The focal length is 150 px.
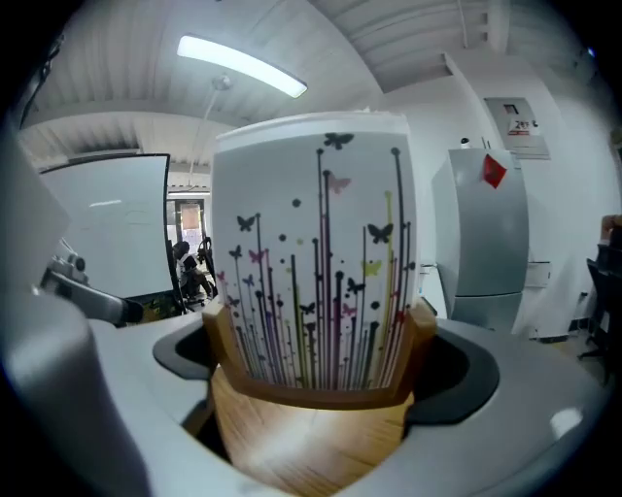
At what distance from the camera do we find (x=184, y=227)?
11.955 ft

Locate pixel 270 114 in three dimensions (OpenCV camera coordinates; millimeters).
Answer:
(-592, -1878, 1640)

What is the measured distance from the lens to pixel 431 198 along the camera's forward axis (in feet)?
3.434

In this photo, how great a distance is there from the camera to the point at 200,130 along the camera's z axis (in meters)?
1.704

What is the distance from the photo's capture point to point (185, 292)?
1713 mm

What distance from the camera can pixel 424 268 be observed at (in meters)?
0.924

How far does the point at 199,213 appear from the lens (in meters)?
3.991

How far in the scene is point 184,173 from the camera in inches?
101.84

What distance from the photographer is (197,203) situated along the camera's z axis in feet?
12.840

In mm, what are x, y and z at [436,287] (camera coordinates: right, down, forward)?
(656, 225, 620)

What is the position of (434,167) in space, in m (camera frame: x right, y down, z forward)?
(1.091, -0.693, 0.987)

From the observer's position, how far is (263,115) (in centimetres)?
165.6
